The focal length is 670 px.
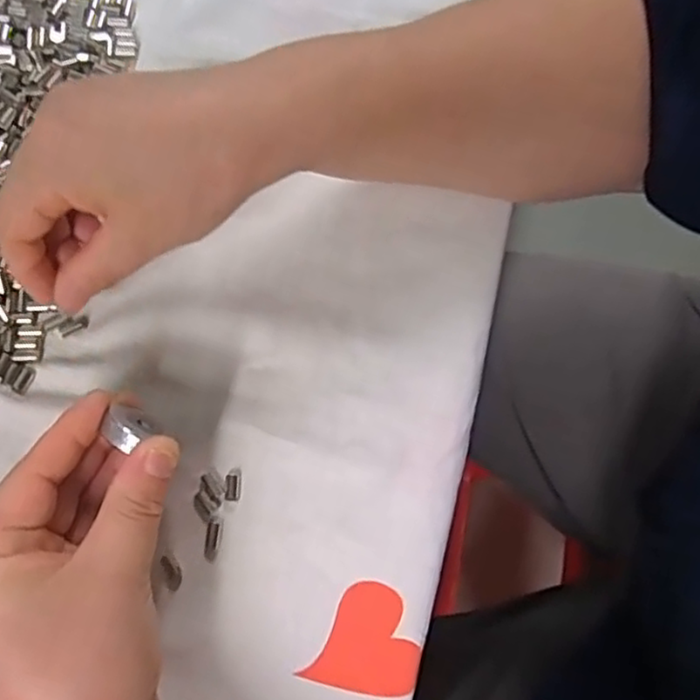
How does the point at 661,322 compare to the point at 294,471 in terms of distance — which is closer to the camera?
the point at 294,471

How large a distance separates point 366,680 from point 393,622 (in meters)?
0.024

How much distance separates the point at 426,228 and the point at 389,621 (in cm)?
17.4

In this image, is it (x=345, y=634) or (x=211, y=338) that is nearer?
(x=345, y=634)

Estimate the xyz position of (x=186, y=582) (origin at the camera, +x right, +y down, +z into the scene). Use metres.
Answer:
(-0.068, 0.096, 0.267)

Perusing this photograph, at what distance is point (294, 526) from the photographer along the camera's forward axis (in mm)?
277

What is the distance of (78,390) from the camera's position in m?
0.284

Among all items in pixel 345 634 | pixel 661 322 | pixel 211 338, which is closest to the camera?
pixel 345 634

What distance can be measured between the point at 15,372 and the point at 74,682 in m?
0.144

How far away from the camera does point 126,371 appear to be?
0.289 metres

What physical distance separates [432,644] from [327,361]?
31.0 cm

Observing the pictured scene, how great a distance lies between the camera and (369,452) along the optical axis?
290 mm

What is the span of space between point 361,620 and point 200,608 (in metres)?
0.065

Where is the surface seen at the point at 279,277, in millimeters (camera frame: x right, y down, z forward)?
(-34, -33, 306)

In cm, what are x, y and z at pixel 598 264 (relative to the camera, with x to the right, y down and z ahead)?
(17.2, -6.0, 51.1)

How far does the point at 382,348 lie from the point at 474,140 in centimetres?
9.3

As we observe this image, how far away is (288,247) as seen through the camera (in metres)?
0.310

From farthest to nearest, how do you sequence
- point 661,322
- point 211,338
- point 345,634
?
1. point 661,322
2. point 211,338
3. point 345,634

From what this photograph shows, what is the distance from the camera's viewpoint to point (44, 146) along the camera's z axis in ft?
0.706

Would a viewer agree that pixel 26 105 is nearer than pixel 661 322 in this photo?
Yes

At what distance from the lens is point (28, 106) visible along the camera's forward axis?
315mm

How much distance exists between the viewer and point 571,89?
0.274m

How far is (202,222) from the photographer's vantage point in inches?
9.40
